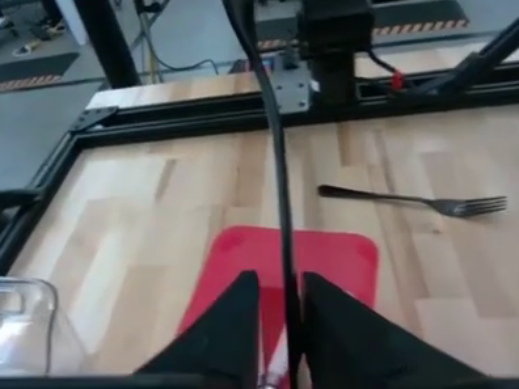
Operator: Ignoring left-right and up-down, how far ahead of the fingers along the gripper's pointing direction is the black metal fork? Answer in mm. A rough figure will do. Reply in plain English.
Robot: The gripper's remaining advance to be level with the black metal fork is 284mm.
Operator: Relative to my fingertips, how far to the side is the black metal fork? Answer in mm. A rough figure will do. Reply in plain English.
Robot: For the fingers to line up with the black metal fork, the hand should shift 194mm right.
